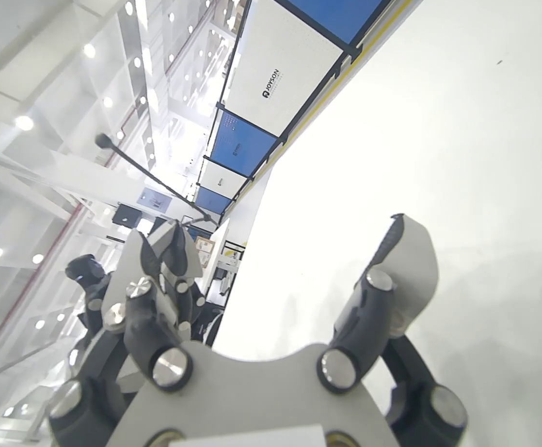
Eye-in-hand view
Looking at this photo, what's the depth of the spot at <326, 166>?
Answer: 38 cm
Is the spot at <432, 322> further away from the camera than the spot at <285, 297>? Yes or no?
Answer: no
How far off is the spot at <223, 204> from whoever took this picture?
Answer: 495 cm
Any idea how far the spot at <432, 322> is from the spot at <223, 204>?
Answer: 496 cm
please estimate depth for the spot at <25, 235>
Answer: 442 cm
